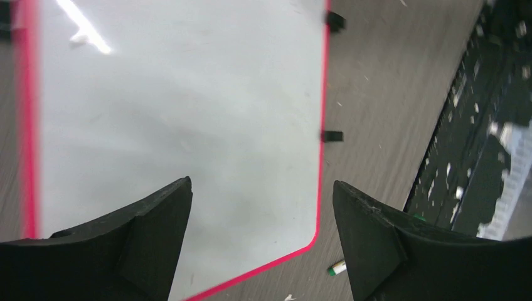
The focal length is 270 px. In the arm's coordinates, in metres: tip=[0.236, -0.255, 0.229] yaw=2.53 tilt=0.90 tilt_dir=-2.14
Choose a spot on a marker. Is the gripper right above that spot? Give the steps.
Marker: at (339, 268)
Where the gripper would land: (269, 173)
Offset right in the image ≈ 0.089 m
Offset up in the image ≈ -0.127 m
Image right, in the arm's axes = (cos(yaw), sin(yaw)) = (cos(2.53), sin(2.53)) = (-0.819, 0.574)
Image up, in the arm's axes = (-sin(yaw), cos(yaw)) = (-0.574, -0.819)
Move = offset right × image right + offset up × image up = 0.089 × (-0.819, 0.574) + (-0.127) × (-0.574, -0.819) = (0.000, 0.155) m
Target = tip + move = (0.236, -0.255) + (0.000, 0.155) = (0.236, -0.100) m
Distance to move = √(0.000² + 0.155²) = 0.155 m
Lined up (within 0.02 m)? 0.155 ≥ 0.02, so no
